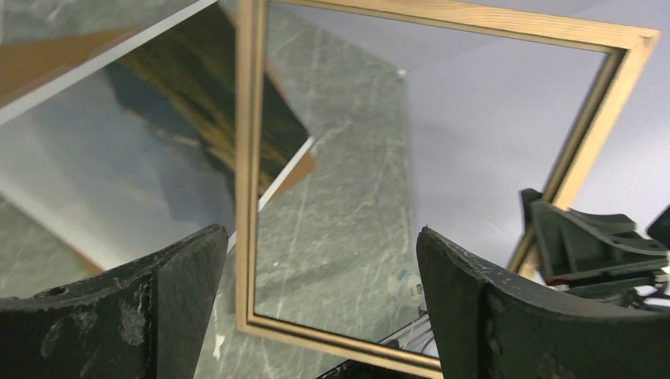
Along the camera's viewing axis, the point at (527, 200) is 34.9 centimetres out.
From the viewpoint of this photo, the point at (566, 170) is 32.0 centimetres away.
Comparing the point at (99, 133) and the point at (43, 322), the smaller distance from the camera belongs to the point at (43, 322).
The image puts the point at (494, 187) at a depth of 86.6 centimetres.
